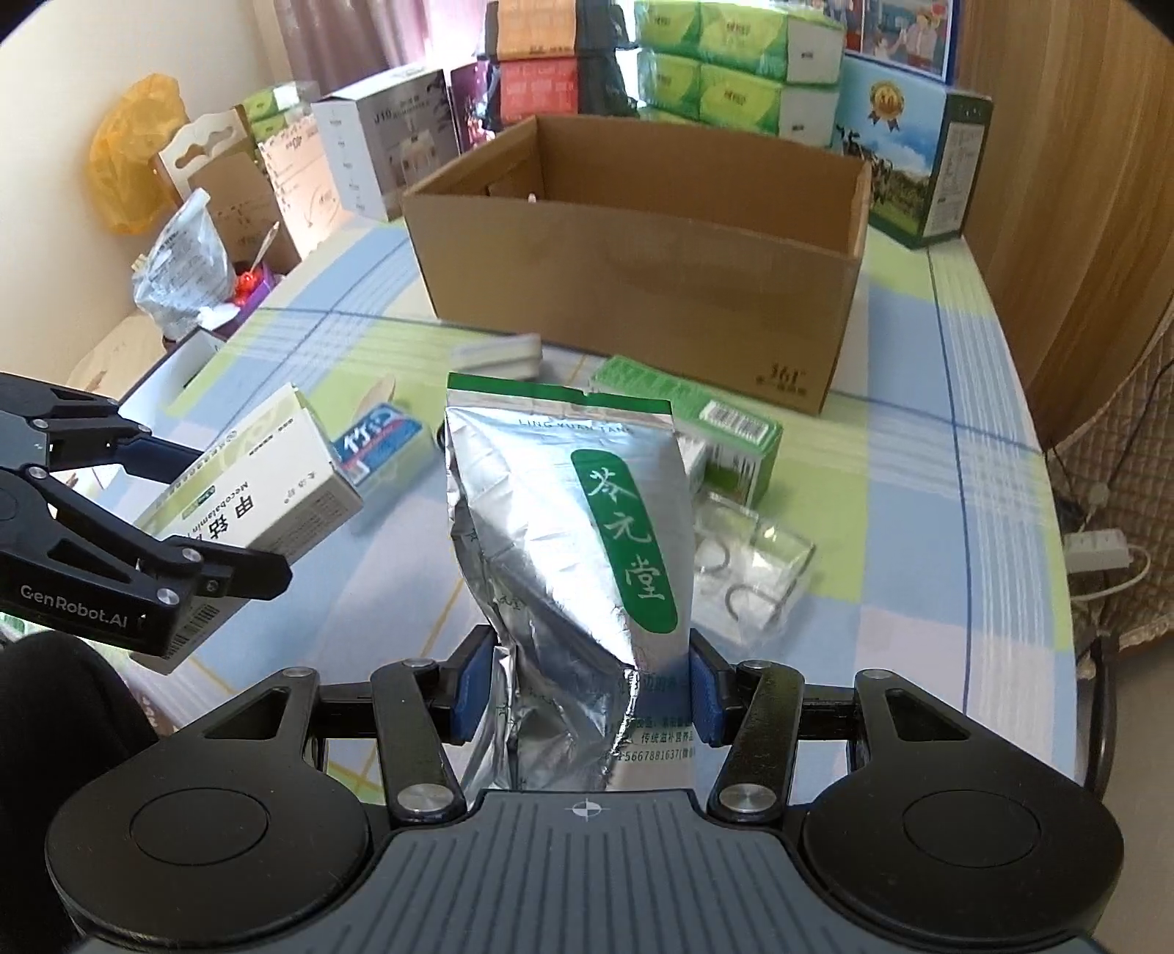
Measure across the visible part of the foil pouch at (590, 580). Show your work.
Actual span ~ 5.4 cm
Edge pixels: (468, 584), (691, 577)
Apparent span = sqrt((691 - 468)**2 + (584 - 577)**2) = 223 px
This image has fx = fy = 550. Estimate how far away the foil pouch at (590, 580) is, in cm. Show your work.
Distance from the camera = focal length * actual span / apparent span = 550 * 5.4 / 223 = 13.3 cm
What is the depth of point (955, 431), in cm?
34.8
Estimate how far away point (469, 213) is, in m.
0.344
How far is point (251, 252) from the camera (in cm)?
106.3
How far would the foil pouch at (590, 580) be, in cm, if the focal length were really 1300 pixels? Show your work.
Distance from the camera = focal length * actual span / apparent span = 1300 * 5.4 / 223 = 31.5 cm
